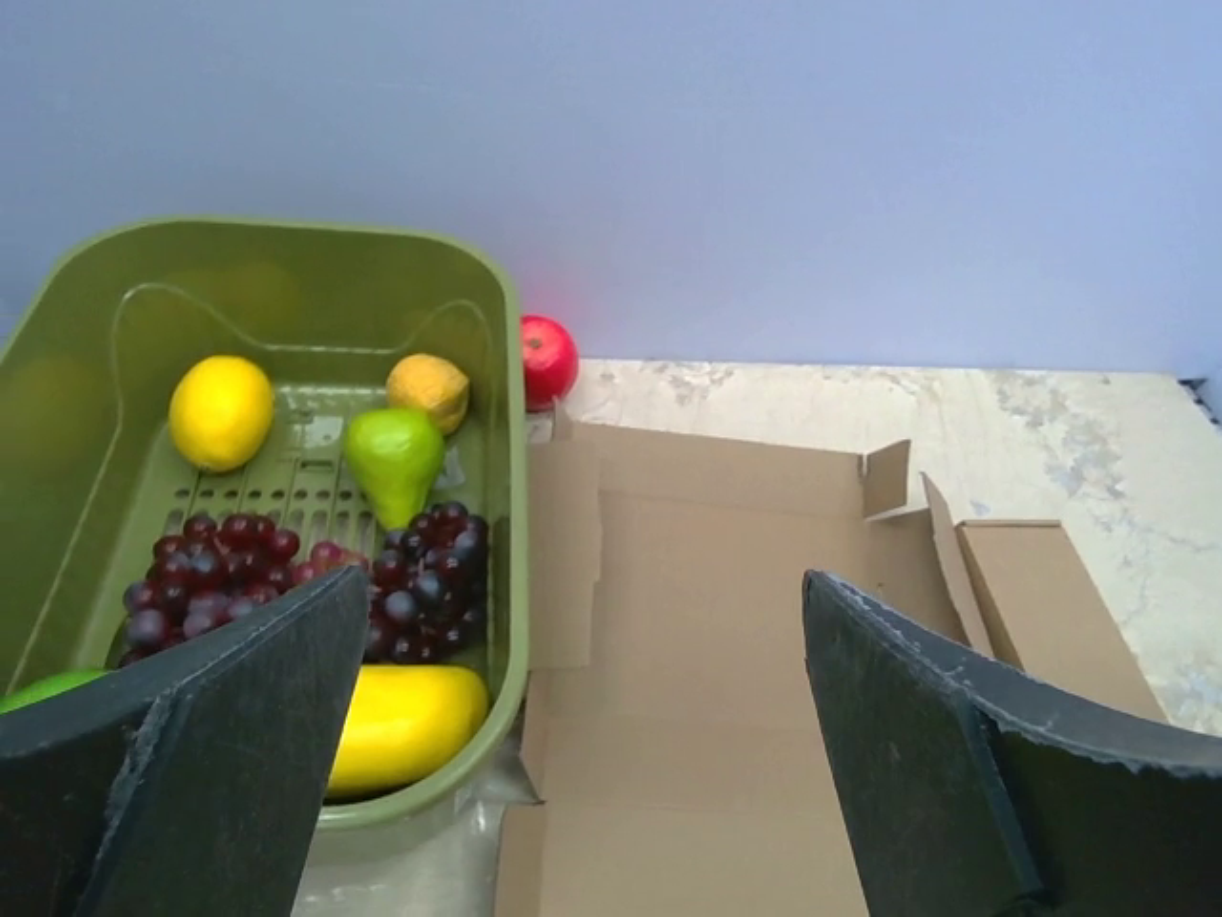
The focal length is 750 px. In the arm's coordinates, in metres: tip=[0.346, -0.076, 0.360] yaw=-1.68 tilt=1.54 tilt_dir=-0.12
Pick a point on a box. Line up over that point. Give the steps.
Box: pixel (673, 749)
Going straight down, the gripper lands at: (516, 908)
Offset right in the picture ≈ 0.095 m
Offset up in the picture ≈ 0.092 m
Picture right, in the arm's axes = (cos(yaw), sin(yaw)) = (cos(-1.68), sin(-1.68)) = (-0.109, -0.994)
Picture up, in the arm's axes = (-sin(yaw), cos(yaw)) = (0.994, -0.109)
Move = offset right × picture right + offset up × picture up = 0.095 × (-0.109, -0.994) + 0.092 × (0.994, -0.109) = (0.081, -0.104) m
New position = tip + move = (0.346, -0.076) + (0.081, -0.104) = (0.427, -0.180) m
Length of the move = √(0.081² + (-0.104)²) = 0.132 m
Lined up before moving (within 0.02 m)? 0.132 ≥ 0.02, so no
